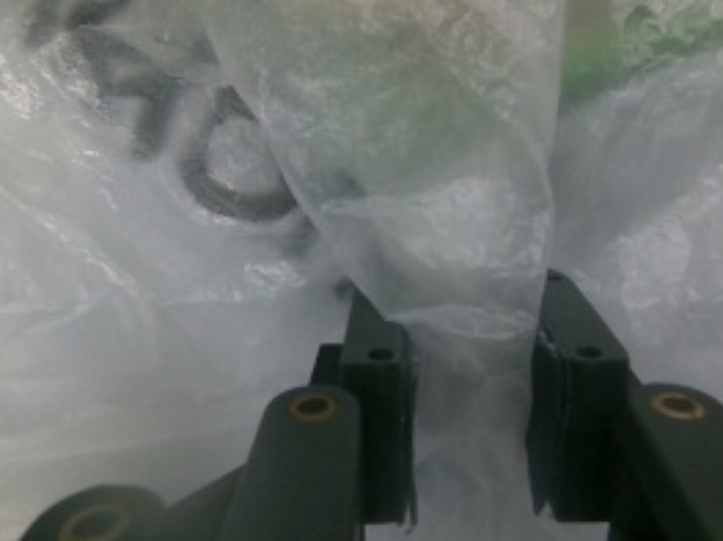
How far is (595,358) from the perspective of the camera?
0.243 ft

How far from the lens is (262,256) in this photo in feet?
0.478

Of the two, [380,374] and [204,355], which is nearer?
[380,374]

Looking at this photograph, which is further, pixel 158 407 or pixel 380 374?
pixel 158 407

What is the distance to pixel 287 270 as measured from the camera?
145 mm

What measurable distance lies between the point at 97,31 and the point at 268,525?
0.144m

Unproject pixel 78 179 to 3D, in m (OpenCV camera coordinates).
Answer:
(-0.066, -0.021, 0.146)

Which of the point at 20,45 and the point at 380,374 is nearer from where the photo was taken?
the point at 380,374

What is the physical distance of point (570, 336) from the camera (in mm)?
80

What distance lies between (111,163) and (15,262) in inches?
1.21

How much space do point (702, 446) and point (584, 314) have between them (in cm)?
2.8

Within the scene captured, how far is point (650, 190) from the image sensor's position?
155 millimetres

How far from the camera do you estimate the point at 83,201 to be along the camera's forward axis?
0.475 feet

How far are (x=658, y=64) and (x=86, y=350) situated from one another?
0.541 ft

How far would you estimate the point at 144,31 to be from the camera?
6.20 inches

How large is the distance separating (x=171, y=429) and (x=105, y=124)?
75 mm

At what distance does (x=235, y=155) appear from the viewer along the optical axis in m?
0.148

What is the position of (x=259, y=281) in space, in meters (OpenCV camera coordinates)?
(-0.024, 0.003, 0.145)

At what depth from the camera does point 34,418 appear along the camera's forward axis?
0.440 ft

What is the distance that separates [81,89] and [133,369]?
0.231ft

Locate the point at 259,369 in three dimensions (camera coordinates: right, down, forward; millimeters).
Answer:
(-23, 23, 139)
